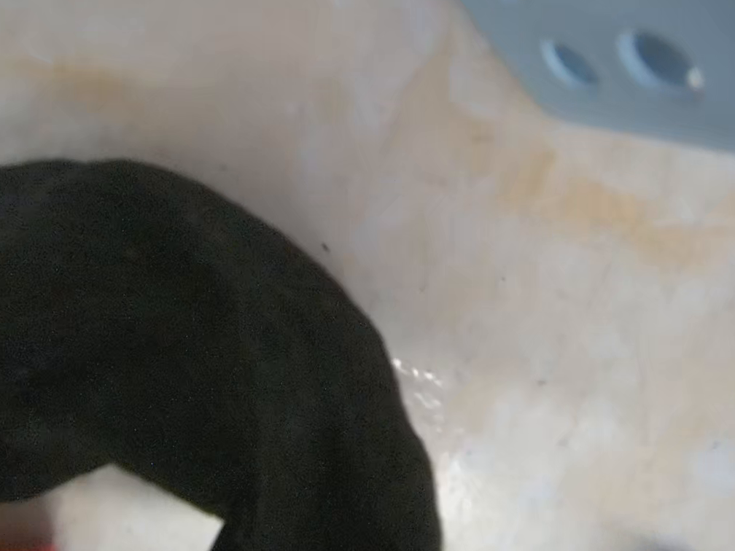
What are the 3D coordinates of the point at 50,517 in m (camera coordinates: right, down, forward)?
(-0.060, 0.043, 0.089)

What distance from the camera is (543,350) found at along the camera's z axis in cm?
10.5

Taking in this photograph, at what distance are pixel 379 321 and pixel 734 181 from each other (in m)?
0.075

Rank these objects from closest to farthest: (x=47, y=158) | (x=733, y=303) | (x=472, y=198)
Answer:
(x=47, y=158), (x=472, y=198), (x=733, y=303)

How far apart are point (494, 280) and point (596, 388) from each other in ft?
0.110

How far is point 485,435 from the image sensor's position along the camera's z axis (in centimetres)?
10.7

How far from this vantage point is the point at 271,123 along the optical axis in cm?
7.9

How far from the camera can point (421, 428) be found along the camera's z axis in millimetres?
103

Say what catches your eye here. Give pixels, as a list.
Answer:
- black sock (71,352)

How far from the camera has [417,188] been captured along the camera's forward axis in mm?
89

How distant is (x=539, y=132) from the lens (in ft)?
0.300

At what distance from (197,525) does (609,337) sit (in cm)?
9.1

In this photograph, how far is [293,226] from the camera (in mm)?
86

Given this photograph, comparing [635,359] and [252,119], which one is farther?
[635,359]

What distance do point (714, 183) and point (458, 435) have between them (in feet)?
0.224

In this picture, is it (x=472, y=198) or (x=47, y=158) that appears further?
(x=472, y=198)

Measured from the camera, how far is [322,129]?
0.268 ft

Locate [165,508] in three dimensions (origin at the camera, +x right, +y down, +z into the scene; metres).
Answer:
(-0.040, 0.043, 0.095)
